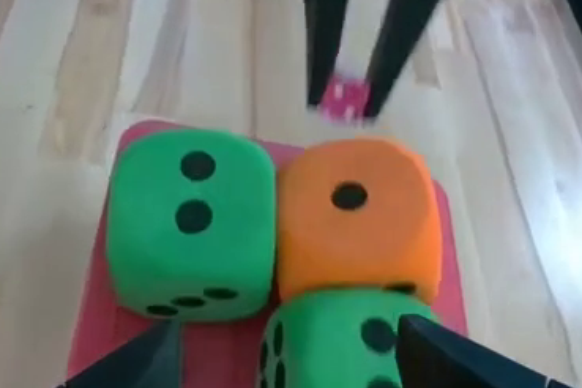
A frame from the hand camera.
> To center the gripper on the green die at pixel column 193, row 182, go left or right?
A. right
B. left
B.
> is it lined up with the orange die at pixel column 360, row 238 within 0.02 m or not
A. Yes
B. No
B.
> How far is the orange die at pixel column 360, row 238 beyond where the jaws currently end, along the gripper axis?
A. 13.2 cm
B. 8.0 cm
A.
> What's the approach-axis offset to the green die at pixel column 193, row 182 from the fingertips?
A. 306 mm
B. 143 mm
B.
